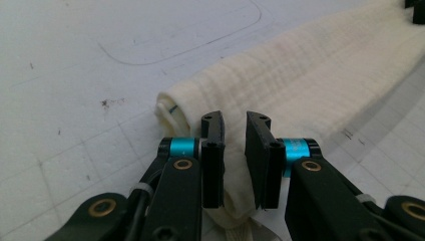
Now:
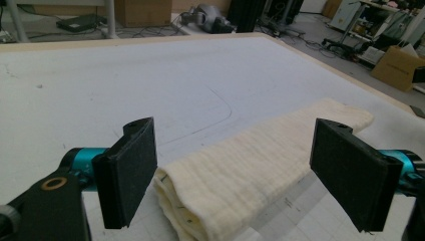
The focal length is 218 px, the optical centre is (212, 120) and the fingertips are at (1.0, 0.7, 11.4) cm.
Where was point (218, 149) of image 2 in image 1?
[248, 58]
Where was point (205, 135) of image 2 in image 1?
[226, 45]
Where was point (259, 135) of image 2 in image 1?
[307, 41]
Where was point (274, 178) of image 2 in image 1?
[329, 108]
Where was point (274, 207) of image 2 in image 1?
[329, 142]
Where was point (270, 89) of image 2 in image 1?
out of view
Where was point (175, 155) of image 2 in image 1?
[184, 72]
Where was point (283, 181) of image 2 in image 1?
[345, 110]
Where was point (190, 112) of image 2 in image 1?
[205, 17]
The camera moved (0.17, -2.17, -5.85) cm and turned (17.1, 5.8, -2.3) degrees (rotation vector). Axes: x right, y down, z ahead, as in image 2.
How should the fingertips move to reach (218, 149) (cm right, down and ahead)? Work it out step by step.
Match in image 1: (248, 58)
Lens distortion: small
Without the rotation = (248, 58) rotated by (-17.1, -5.8, 2.3) degrees = (226, 126)
Shift in y = 126 - 149 = -23 px
Pixels from centre = 126 - 120 = 6 px
Depth = (focal length · move down - pixels from centre · move ahead) / shift = (218 · (-2.17) - 6 · (-5.85)) / (-23) = (-473.06 - (-35.1)) / (-23) = -437.96 / (-23) = 19.0 cm
Right of the camera = (x - centre x) · depth / focal length = (218 - 212) · 19.0 / 218 = 0.5 cm
Down from the camera = (y - centre y) · depth / focal length = (149 - 120) · 19.0 / 218 = 2.5 cm
Offset = (right, down, depth) - fingertips = (0.5, 2.5, 19.0) - (1.0, 0.7, 11.4) = (-0.5, 1.8, 7.6) cm
Between the fingers? no
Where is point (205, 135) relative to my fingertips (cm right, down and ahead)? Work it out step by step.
Match in image 1: (226, 45)
Lens distortion: small
Without the rotation = (226, 45) rotated by (-17.1, -5.8, 2.3) degrees = (205, 113)
Shift in y = 113 - 135 = -22 px
Pixels from centre = 113 - 120 = -7 px
Depth = (focal length · move down - pixels from centre · move ahead) / shift = (218 · (-2.17) - (-7) · (-5.85)) / (-22) = (-473.06 - 40.95) / (-22) = -514.01 / (-22) = 23.4 cm
Right of the camera = (x - centre x) · depth / focal length = (205 - 212) · 23.4 / 218 = -0.8 cm
Down from the camera = (y - centre y) · depth / focal length = (135 - 120) · 23.4 / 218 = 1.6 cm
Offset = (right, down, depth) - fingertips = (-0.8, 1.6, 23.4) - (1.0, 0.7, 11.4) = (-1.8, 0.9, 12.0) cm
Between the fingers? no
